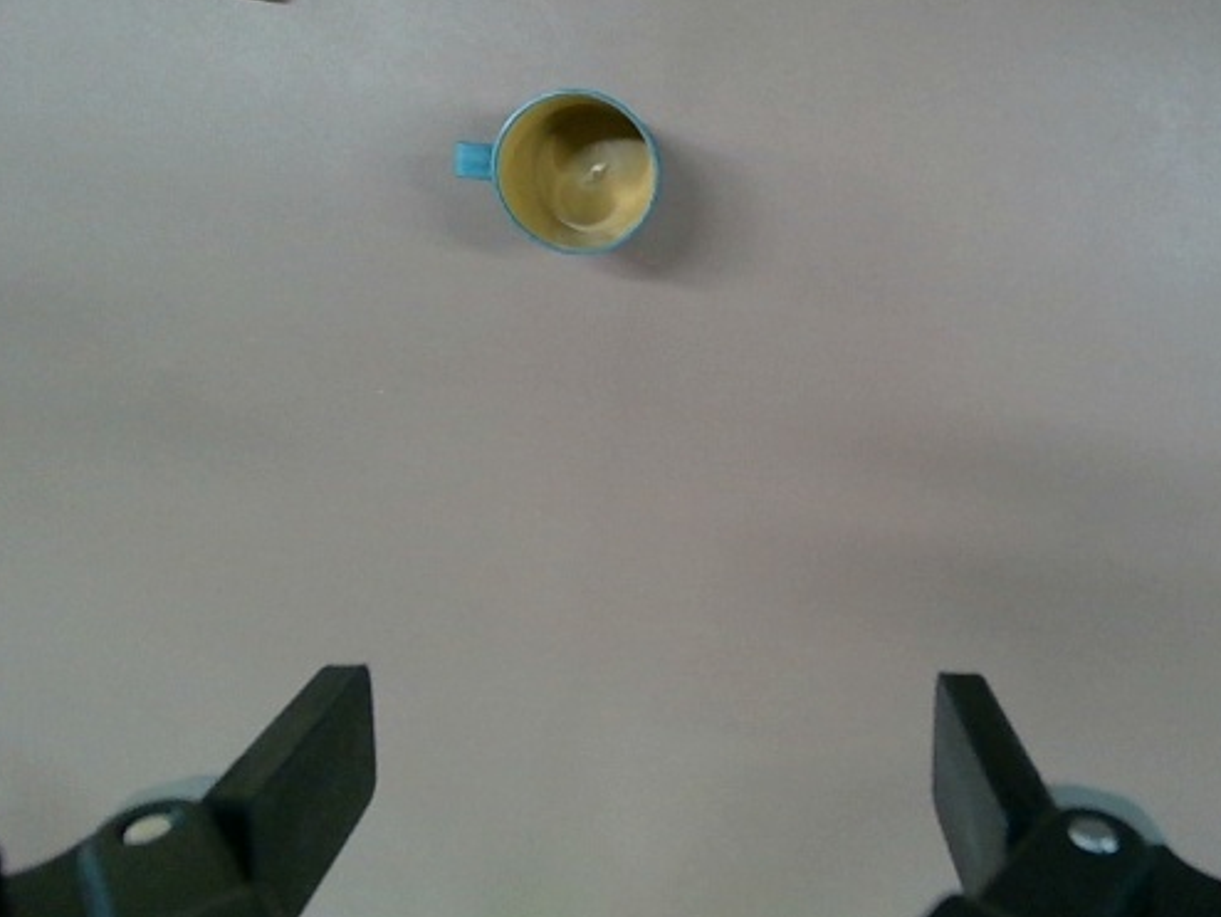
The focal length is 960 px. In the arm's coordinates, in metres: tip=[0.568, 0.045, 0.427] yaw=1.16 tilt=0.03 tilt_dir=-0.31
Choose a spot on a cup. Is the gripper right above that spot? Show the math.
Cup: pixel (567, 166)
Spot straight below the gripper: (698, 338)
Gap right in the image ≈ -0.076 m
Gap up in the image ≈ 0.103 m
Image right, in the arm's axes = (cos(yaw), sin(yaw)) = (cos(1.16), sin(1.16)) = (0.399, 0.917)
Image up, in the arm's axes = (-sin(yaw), cos(yaw)) = (-0.917, 0.399)
Move = gap right × image right + gap up × image up = -0.076 × (0.399, 0.917) + 0.103 × (-0.917, 0.399) = (-0.125, -0.029) m
Goal = tip + move = (0.568, 0.045) + (-0.125, -0.029) = (0.443, 0.016) m
Distance to move = √((-0.125)² + (-0.029)²) = 0.128 m
Lined up (within 0.02 m)? 0.128 ≥ 0.02, so no
